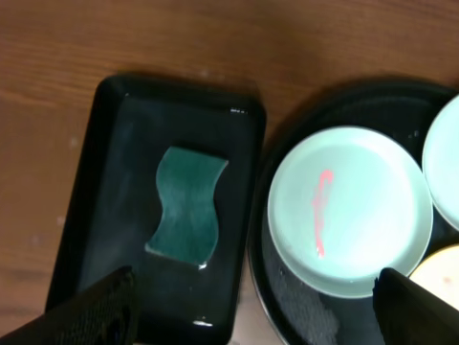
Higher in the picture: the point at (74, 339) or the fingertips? the fingertips
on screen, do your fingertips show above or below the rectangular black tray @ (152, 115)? below
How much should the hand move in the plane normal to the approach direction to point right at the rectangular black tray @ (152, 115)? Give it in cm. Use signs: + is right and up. -12.6, -2.9
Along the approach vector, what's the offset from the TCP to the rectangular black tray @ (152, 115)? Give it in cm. 29.3
